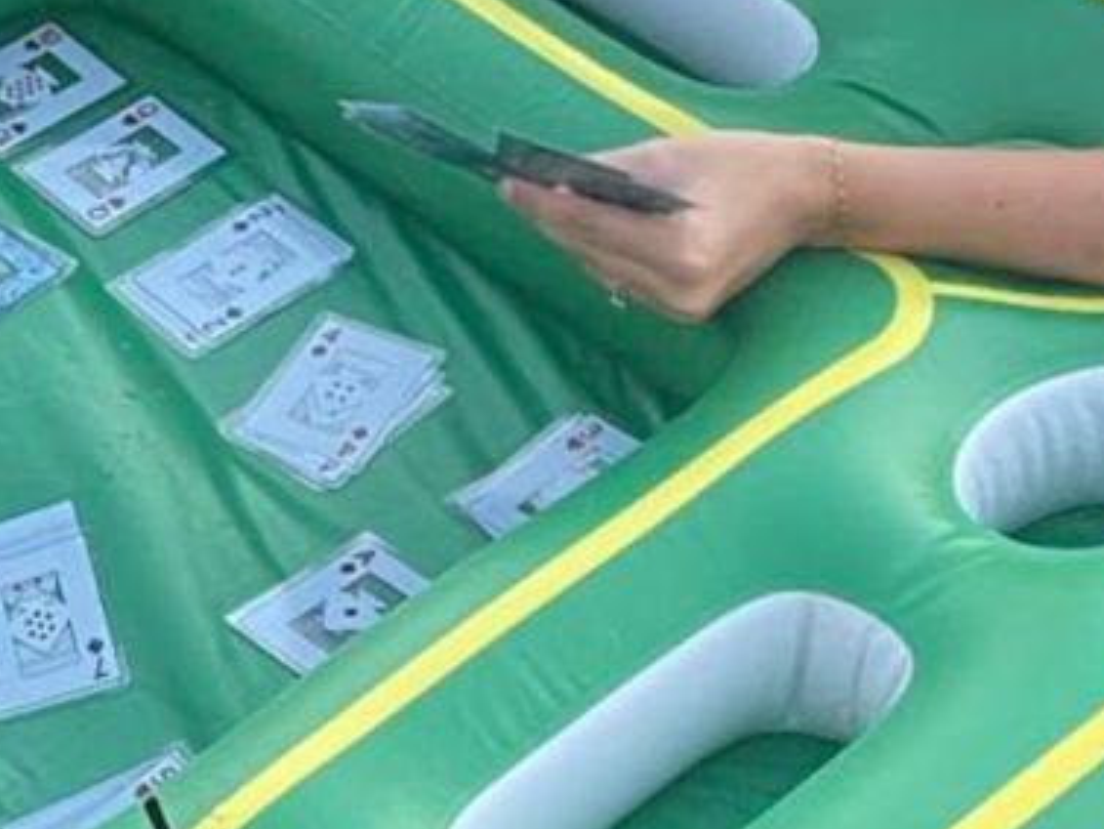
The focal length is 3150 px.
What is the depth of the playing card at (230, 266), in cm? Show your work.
Opposite edges: (146, 326), (322, 223)
Real span ≈ 17.9 cm
Span in pixels = √((322 − 146)² + (326 − 223)²) = 204 px
Distance = focal length × real span ÷ span in pixels = 3150 × 17.9 ÷ 204 = 276.4 cm
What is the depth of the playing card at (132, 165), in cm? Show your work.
Opposite edges: (14, 170), (224, 152)
Real span ≈ 19.3 cm
Span in pixels = √((224 − 14)² + (170 − 152)²) = 211 px
Distance = focal length × real span ÷ span in pixels = 3150 × 19.3 ÷ 211 = 288.1 cm
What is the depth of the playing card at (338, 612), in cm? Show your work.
Opposite edges: (260, 651), (396, 553)
Real span ≈ 13.4 cm
Span in pixels = √((396 − 260)² + (651 − 553)²) = 168 px
Distance = focal length × real span ÷ span in pixels = 3150 × 13.4 ÷ 168 = 251.2 cm
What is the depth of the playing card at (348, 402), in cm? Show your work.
Opposite edges: (405, 336), (281, 470)
Real span ≈ 15.4 cm
Span in pixels = √((405 − 281)² + (470 − 336)²) = 183 px
Distance = focal length × real span ÷ span in pixels = 3150 × 15.4 ÷ 183 = 265.1 cm
